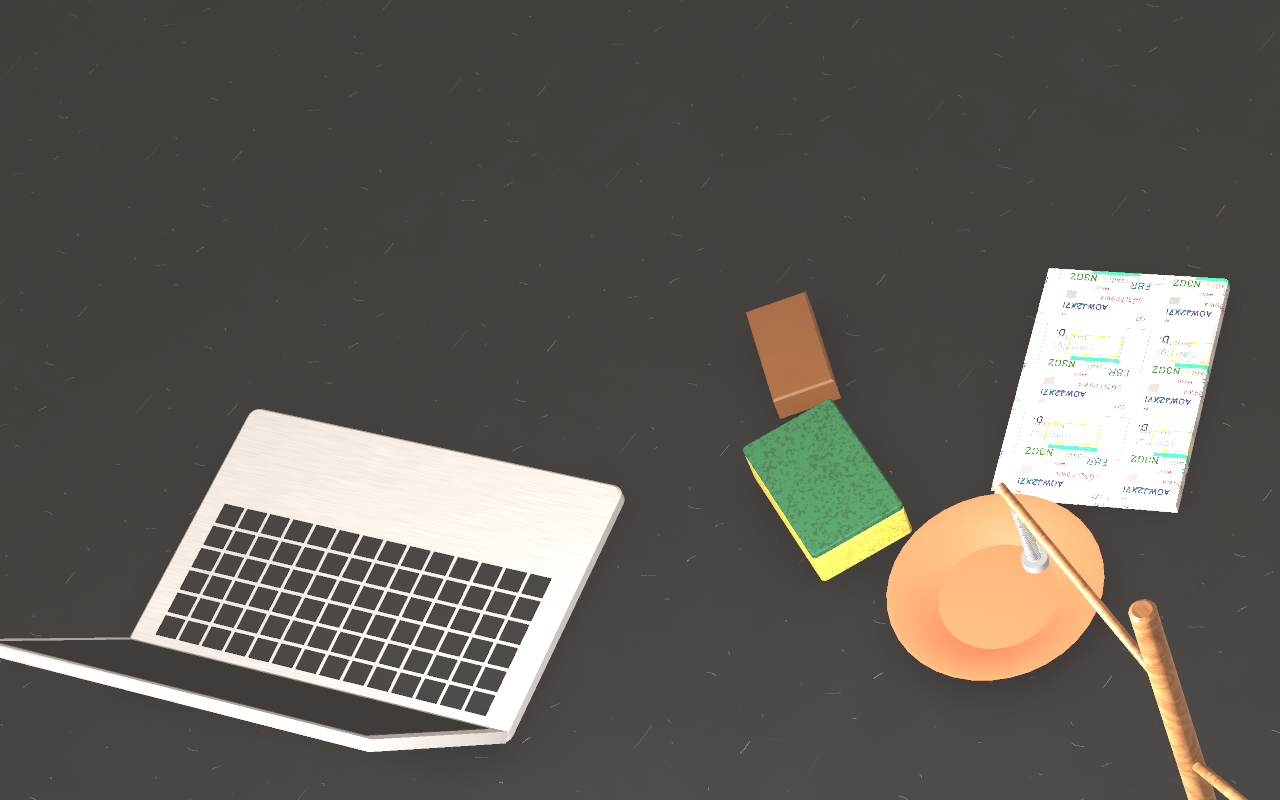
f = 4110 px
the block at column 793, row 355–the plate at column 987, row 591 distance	0.24 m.
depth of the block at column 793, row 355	2.83 m.
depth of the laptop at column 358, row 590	2.83 m.
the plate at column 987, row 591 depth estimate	2.70 m.
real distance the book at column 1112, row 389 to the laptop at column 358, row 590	0.53 m.
